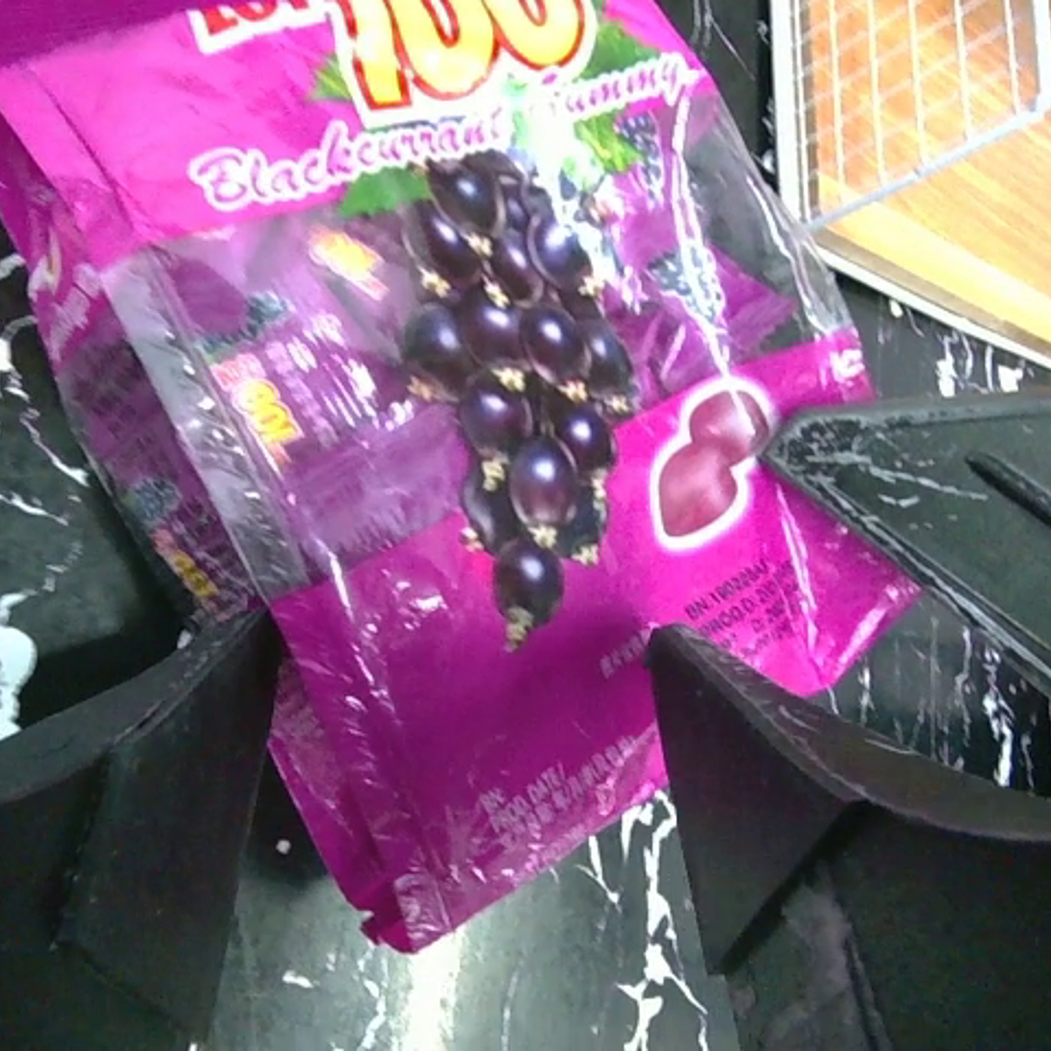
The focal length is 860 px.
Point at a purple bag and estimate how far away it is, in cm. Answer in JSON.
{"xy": [471, 312], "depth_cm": 13.7}
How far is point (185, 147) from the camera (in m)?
0.120
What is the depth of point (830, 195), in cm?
28.2
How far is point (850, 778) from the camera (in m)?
0.081
